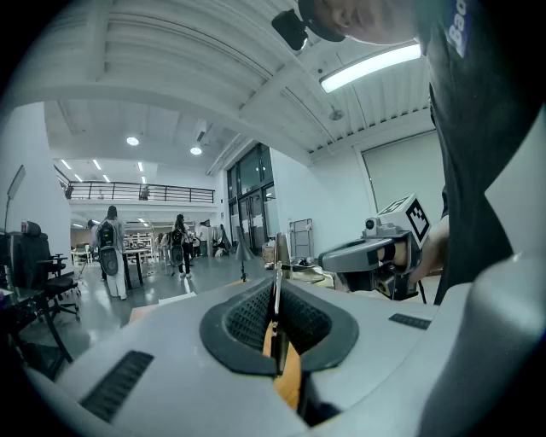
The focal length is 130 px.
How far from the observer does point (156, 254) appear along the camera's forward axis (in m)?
4.067

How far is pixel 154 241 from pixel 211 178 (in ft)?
12.629

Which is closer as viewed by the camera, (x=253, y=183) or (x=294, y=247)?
(x=294, y=247)

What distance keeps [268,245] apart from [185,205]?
164.52 inches

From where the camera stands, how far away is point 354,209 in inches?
91.09

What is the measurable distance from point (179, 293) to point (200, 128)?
484.3 centimetres

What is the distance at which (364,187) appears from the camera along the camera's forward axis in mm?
2188

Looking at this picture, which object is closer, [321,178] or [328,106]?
[328,106]

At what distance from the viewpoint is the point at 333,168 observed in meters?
2.572

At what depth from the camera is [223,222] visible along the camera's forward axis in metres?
5.459

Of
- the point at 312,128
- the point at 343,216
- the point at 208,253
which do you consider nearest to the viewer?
the point at 312,128

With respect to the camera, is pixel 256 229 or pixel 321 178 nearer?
pixel 321 178

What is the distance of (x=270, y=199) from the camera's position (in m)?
4.238

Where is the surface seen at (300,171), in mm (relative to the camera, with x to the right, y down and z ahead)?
(691, -1167, 3111)

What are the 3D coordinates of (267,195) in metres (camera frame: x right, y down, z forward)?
(-0.200, -0.754, 4.309)

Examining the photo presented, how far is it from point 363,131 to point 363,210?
5.336ft

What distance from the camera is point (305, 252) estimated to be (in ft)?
9.505

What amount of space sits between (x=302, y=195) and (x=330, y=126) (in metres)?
1.616

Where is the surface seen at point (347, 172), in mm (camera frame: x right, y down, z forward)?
(1547, -927, 2390)

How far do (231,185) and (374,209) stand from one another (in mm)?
5359

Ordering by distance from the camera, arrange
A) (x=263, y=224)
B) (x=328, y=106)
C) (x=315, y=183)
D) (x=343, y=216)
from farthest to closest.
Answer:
1. (x=263, y=224)
2. (x=315, y=183)
3. (x=343, y=216)
4. (x=328, y=106)

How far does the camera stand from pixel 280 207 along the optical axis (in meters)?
3.533

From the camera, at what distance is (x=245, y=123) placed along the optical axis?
150.3 centimetres
